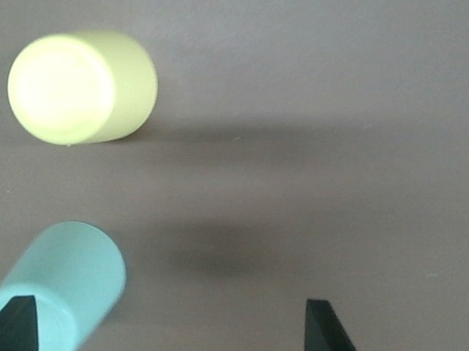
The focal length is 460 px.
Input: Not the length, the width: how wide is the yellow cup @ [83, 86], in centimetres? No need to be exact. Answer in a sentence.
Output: A grasp on the yellow cup @ [83, 86] requires a jaw opening of about 6 cm.
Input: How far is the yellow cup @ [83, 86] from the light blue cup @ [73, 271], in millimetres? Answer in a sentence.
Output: Going straight from the yellow cup @ [83, 86] to the light blue cup @ [73, 271] covers 118 mm.
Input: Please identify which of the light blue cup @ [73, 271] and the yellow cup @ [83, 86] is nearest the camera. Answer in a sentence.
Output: In the comparison between the light blue cup @ [73, 271] and the yellow cup @ [83, 86], the closer to the camera is the yellow cup.
